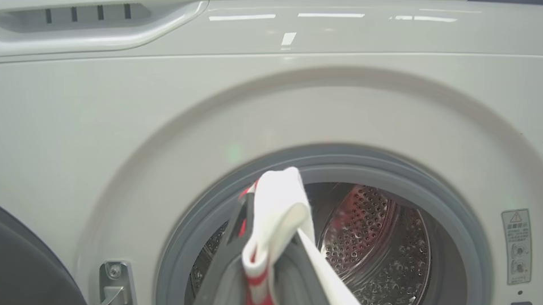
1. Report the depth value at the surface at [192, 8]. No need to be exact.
20 centimetres
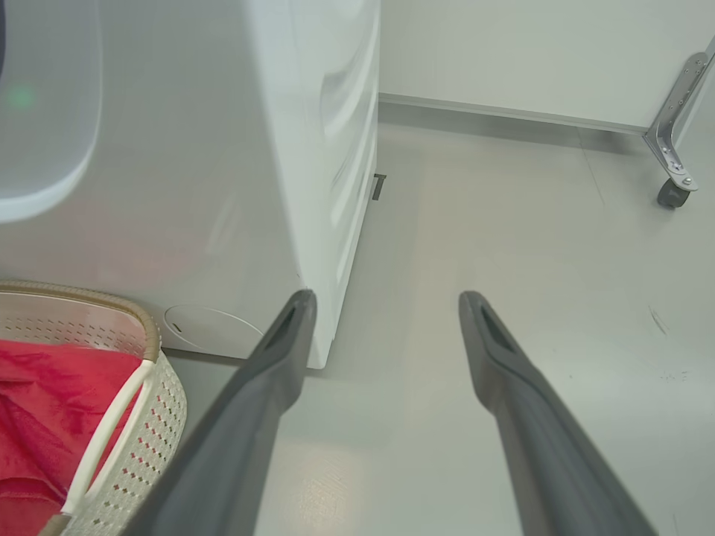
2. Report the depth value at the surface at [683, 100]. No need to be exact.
71 centimetres
